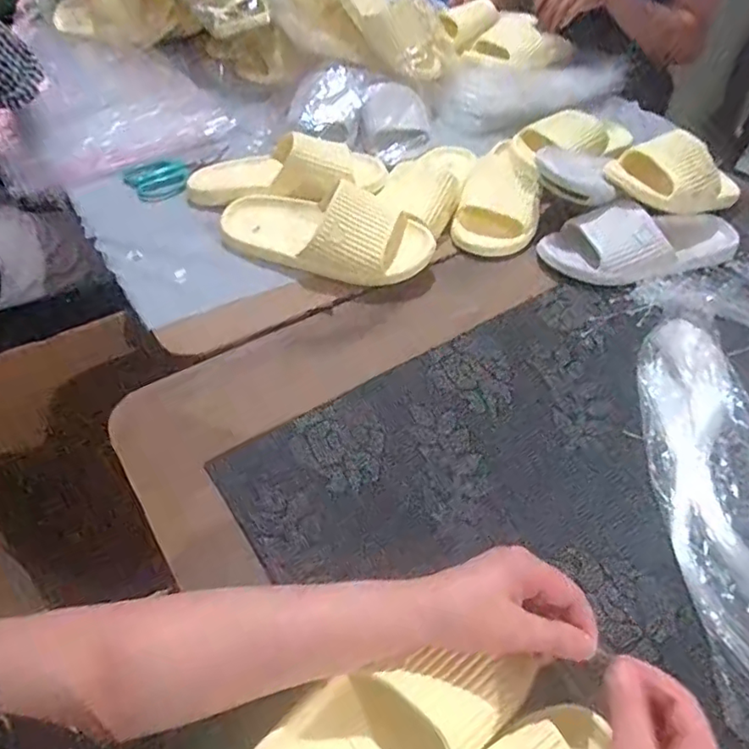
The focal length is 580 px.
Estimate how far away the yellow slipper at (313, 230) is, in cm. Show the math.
Opposite edges: (232, 201), (433, 257)
True size across the view ≈ 25.0 cm
Size in pixels = √((433 − 232)² + (257 − 201)²) = 209 px
Distance from the camera = focal length × true size ÷ size in pixels = 580 × 25.0 ÷ 209 = 69.4 cm
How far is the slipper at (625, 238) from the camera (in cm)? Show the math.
Opposite edges: (541, 261), (727, 221)
True size across the view ≈ 24.0 cm
Size in pixels = √((727 − 541)² + (261 − 221)²) = 190 px
Distance from the camera = focal length × true size ÷ size in pixels = 580 × 24.0 ÷ 190 = 73.3 cm
